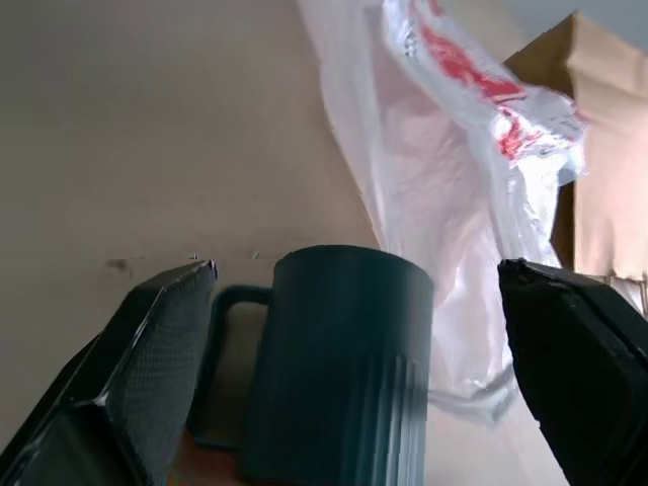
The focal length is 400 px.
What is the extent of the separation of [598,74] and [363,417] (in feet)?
1.313

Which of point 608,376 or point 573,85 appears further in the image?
point 573,85

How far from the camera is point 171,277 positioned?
0.082 m

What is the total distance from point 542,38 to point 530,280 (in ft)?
1.259

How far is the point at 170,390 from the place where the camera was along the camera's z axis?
0.242ft

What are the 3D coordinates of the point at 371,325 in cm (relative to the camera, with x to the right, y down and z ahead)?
(1.9, 3.0, 14.5)

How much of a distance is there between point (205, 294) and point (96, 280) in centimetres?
9.1

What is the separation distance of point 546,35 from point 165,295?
0.430m

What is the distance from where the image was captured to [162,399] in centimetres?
7.0

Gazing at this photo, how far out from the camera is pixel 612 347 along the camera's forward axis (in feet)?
0.200

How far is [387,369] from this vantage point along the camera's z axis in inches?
5.54

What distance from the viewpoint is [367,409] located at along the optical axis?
0.133 m

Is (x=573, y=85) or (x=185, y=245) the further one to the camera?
(x=573, y=85)

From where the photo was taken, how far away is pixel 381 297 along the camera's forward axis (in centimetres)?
15.2

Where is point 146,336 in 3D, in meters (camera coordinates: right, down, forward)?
(-0.028, 0.016, 0.066)

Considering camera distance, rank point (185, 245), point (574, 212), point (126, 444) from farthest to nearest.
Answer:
point (574, 212)
point (185, 245)
point (126, 444)

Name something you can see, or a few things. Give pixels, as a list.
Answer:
- teal mug (339, 374)

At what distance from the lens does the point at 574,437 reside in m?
0.069
